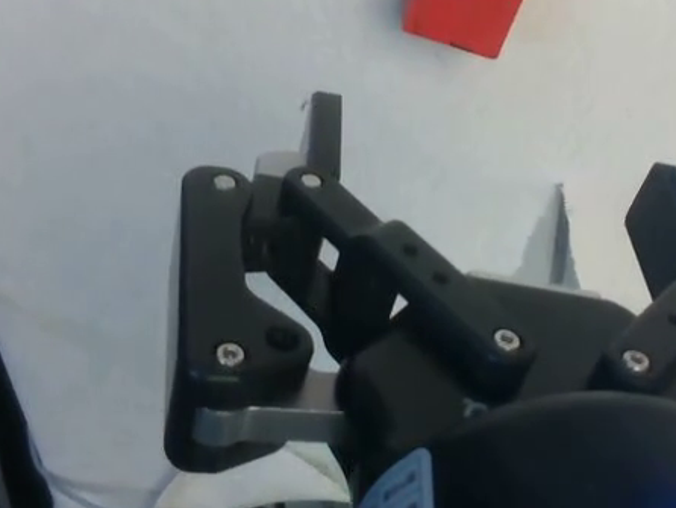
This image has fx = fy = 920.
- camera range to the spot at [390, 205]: 56.3 centimeters
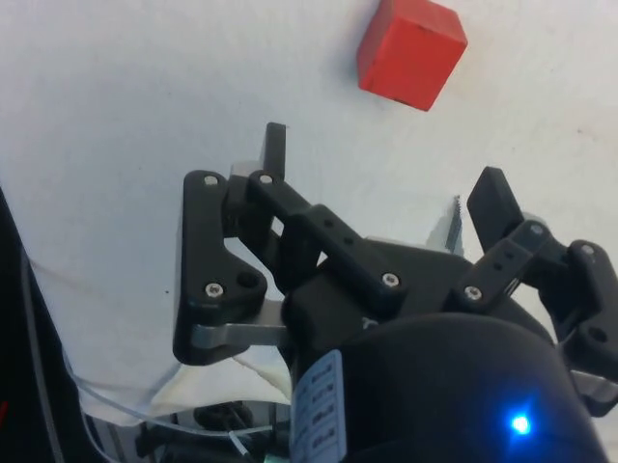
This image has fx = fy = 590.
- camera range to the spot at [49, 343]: 63.3 centimeters
